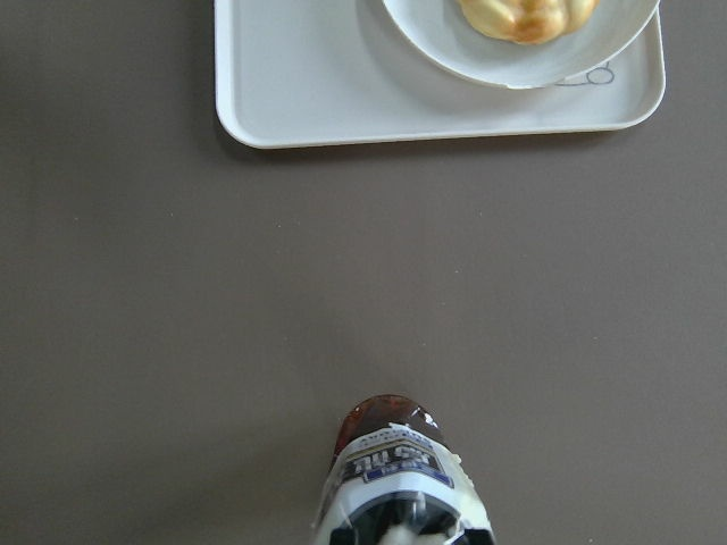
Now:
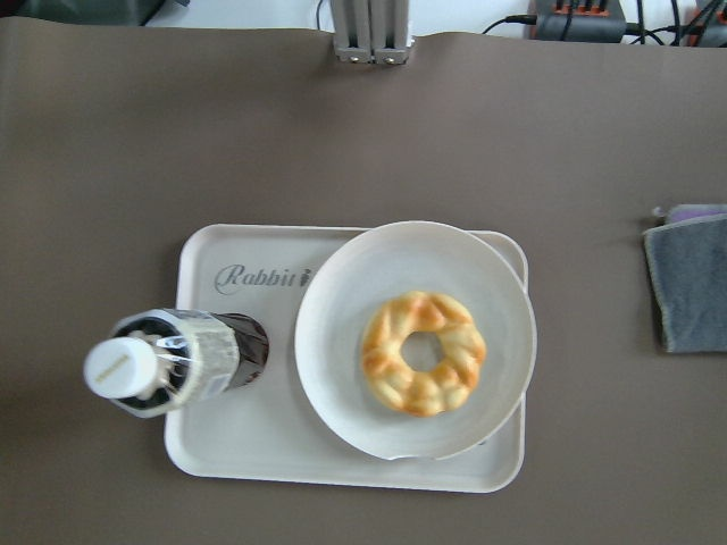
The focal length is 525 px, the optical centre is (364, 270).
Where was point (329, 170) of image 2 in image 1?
out of view
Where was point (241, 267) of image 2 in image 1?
out of view
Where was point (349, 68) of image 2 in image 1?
out of view
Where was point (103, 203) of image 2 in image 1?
out of view
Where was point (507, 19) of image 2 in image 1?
out of view
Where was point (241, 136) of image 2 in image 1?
out of view
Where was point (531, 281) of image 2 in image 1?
out of view
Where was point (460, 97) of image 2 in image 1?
out of view
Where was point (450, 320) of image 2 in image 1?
out of view
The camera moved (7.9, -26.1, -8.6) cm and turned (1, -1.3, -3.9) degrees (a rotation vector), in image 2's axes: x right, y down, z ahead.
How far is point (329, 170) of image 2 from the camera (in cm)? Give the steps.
In image 1: out of view, so can't triangulate
Estimated depth ≈ 48.5 cm
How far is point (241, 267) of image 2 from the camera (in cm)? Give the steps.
In image 1: out of view, so can't triangulate
Estimated depth ≈ 47.9 cm
